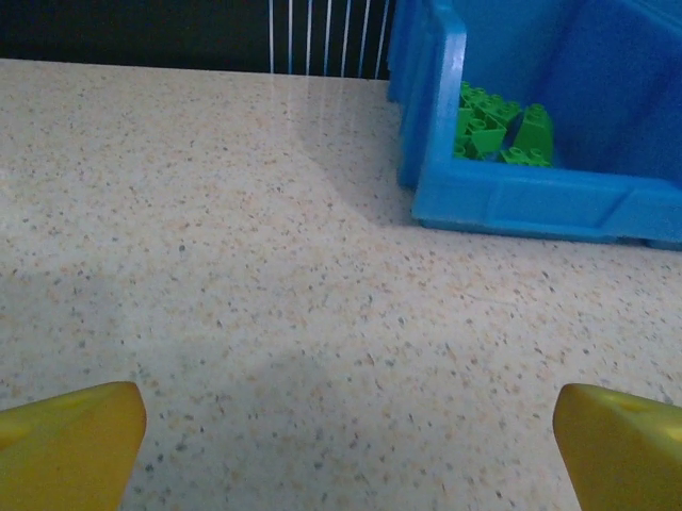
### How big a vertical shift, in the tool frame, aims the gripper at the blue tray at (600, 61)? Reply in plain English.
Jog 2.5 in up.

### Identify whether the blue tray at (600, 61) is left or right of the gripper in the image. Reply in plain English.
I'd say right.

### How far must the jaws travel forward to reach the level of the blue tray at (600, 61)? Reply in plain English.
10.2 in along the approach axis.

